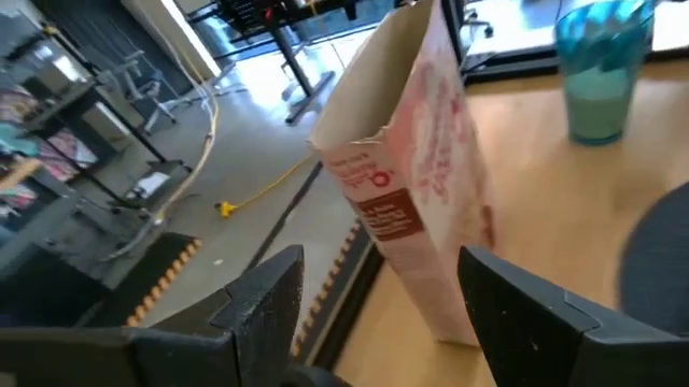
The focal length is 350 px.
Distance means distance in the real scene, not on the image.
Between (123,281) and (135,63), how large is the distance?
3.19 metres

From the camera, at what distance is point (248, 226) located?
88.69 inches

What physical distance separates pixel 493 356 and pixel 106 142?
4.12 m

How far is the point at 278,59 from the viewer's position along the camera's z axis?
4453mm

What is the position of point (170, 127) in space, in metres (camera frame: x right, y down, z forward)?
(-2.272, -0.896, 4.442)

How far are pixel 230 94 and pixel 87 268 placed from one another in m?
2.69

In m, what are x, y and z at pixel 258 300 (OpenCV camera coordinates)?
(-0.018, 0.021, 0.069)

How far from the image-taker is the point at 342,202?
6.650ft

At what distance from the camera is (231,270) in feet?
6.59

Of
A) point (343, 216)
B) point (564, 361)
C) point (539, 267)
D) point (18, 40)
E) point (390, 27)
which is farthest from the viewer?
point (18, 40)

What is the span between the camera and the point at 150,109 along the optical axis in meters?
4.50

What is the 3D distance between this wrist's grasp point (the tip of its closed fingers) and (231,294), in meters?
0.05

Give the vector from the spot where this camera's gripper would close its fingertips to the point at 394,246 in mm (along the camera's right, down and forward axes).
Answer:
(22, 15, 132)

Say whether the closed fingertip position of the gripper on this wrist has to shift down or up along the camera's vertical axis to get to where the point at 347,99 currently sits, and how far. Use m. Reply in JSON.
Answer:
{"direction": "up", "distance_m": 0.084}

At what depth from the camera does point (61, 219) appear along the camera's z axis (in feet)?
7.20

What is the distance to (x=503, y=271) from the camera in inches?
3.32

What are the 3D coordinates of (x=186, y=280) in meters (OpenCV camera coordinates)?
(-0.983, 0.506, 2.116)

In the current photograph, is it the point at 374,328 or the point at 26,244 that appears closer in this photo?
the point at 374,328

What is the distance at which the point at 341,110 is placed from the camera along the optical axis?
22.6 cm

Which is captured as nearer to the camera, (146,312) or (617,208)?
(617,208)

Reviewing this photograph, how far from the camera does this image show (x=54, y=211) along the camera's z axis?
2169 millimetres

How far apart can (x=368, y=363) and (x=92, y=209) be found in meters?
2.84

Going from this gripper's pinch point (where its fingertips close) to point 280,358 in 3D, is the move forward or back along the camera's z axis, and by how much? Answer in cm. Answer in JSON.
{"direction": "back", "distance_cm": 2.6}

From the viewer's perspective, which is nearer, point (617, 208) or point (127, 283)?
point (617, 208)

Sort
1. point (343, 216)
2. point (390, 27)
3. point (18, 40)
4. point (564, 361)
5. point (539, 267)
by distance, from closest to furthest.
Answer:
point (564, 361) → point (390, 27) → point (539, 267) → point (343, 216) → point (18, 40)

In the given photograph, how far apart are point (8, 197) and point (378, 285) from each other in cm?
261.5

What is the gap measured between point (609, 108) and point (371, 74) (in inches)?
13.43
